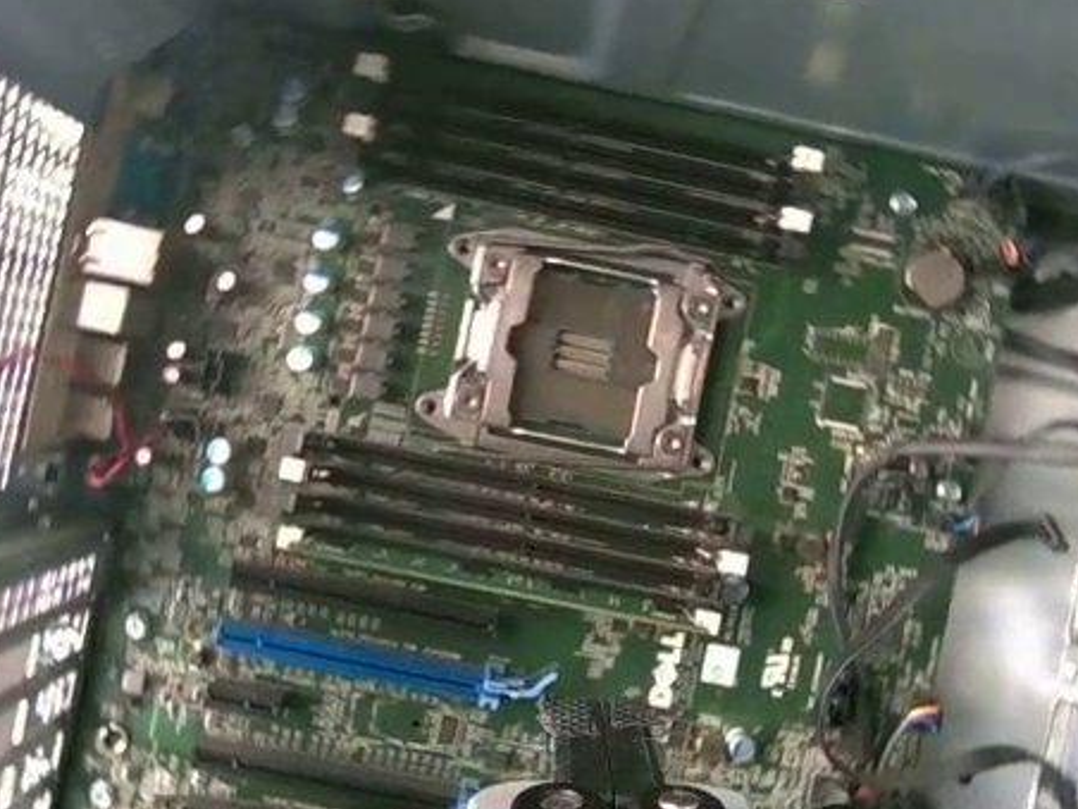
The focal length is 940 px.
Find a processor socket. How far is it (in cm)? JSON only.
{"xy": [585, 344], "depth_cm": 32.2}
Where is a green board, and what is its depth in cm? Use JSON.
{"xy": [833, 368], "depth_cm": 32.6}
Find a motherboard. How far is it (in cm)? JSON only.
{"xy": [521, 363], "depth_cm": 32.0}
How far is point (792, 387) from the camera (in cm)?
32.5
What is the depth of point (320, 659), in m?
0.31
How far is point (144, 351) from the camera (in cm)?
31.8
